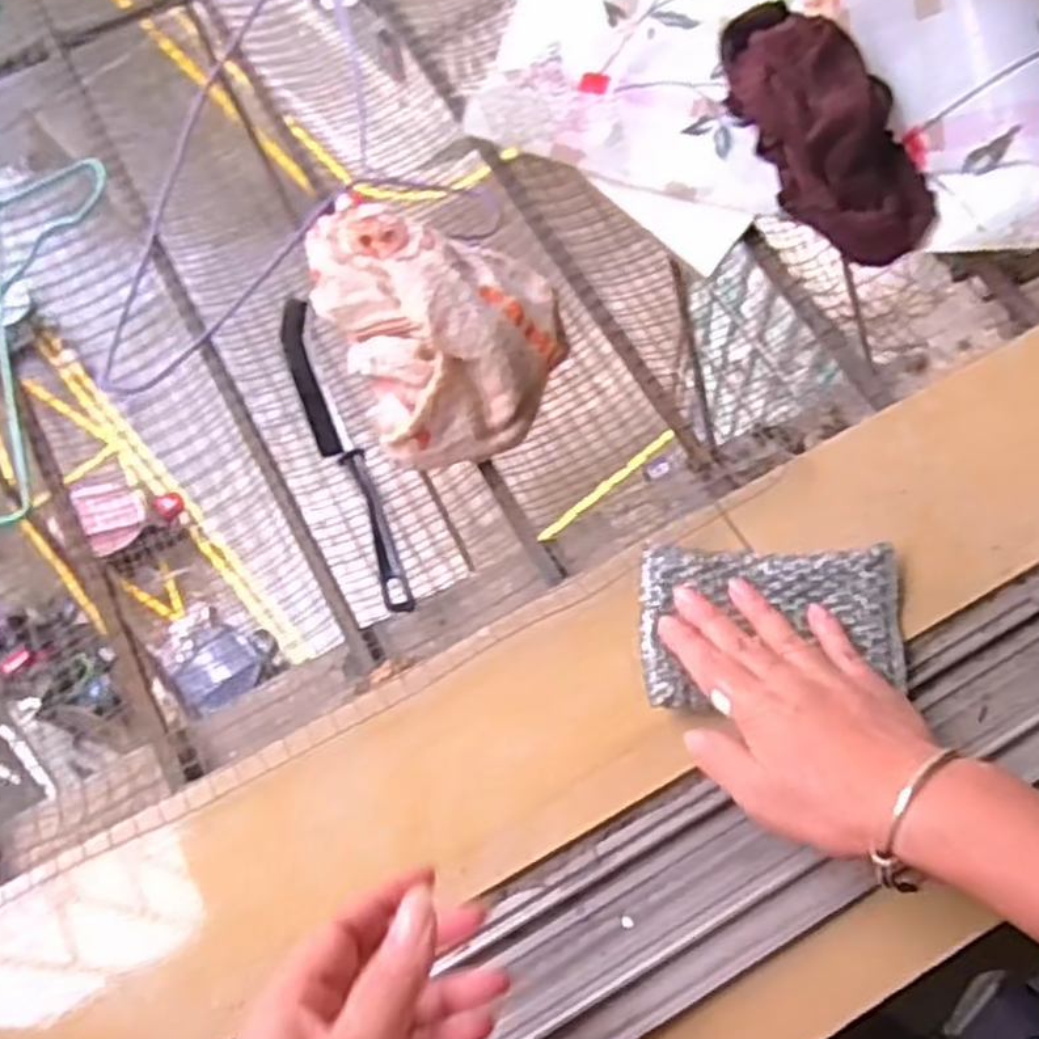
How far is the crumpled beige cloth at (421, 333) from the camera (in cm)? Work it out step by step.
Endpoints: (403, 212), (403, 468)
True size ≈ 14.6 cm
Apparent size = 468 - 212 = 256 px
Focal length ≈ 970 px
Depth = focal length · true size / apparent size = 970 · 14.6 / 256 = 55.3 cm
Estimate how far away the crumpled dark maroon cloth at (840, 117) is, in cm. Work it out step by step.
Endpoints: (757, 4), (895, 260)
True size ≈ 18.0 cm
Apparent size = √((895 - 757)² + (260 - 4)²) = 291 px
Depth = focal length · true size / apparent size = 970 · 18.0 / 291 = 60.0 cm
